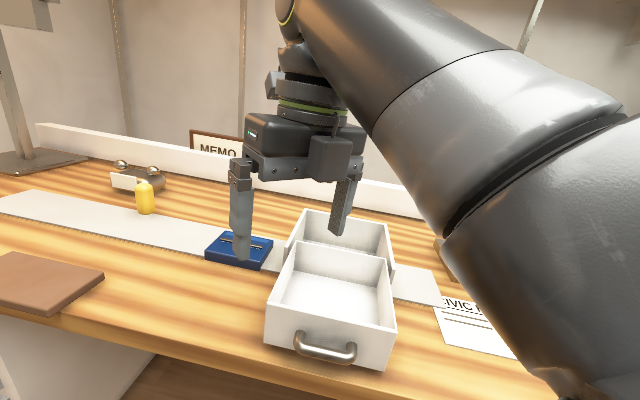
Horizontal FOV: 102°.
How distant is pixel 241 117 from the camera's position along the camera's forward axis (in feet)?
6.000

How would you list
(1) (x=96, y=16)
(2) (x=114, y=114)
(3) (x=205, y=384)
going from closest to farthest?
(3) (x=205, y=384)
(1) (x=96, y=16)
(2) (x=114, y=114)

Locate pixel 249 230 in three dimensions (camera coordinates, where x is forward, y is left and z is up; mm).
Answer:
(236, 64, -28)

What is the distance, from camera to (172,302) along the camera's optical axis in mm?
426

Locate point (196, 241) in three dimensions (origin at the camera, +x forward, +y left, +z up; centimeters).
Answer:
(57.8, 27.5, -9.3)

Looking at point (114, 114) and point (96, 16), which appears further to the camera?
point (114, 114)

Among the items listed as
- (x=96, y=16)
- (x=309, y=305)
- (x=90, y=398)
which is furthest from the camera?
(x=96, y=16)

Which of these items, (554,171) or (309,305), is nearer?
(554,171)

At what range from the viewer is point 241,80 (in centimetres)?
174.0

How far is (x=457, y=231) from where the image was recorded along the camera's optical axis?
0.274ft

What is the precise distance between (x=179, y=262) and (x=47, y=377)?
21.17 inches

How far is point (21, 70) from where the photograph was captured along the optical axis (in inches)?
56.32

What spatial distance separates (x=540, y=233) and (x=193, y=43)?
2.374 m

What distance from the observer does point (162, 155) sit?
92.6 cm

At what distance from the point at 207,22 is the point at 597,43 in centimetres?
249.7

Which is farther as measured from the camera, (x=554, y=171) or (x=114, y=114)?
(x=114, y=114)

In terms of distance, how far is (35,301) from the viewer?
37.2 centimetres

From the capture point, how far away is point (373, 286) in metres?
0.506

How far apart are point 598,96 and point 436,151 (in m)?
0.045

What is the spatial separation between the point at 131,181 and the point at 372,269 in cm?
69.8

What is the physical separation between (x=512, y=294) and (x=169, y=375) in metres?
1.328

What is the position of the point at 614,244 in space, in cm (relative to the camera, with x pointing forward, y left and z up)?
(5.7, -6.5, -1.0)

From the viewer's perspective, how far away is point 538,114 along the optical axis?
0.244 ft
